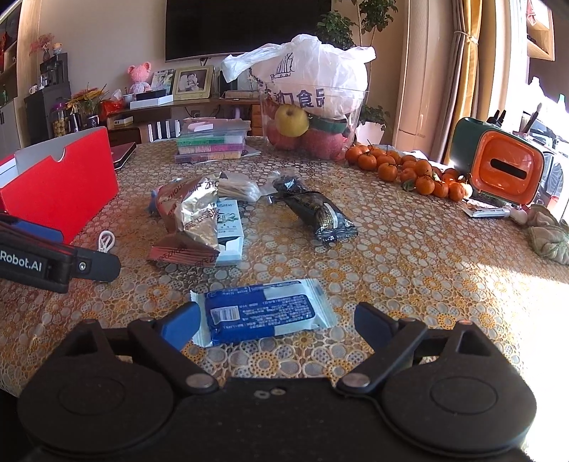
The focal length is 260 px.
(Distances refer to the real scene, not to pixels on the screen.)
The straight-line distance between point [161, 32] and point [450, 343] is 2.352 meters.
Between point [127, 138] and point [220, 259], the lens is nearest to point [220, 259].
Looking through the camera, point [206, 429] is about 0.041 meters away.
Of point [450, 343] and point [448, 268], the shallower in depth is point [450, 343].
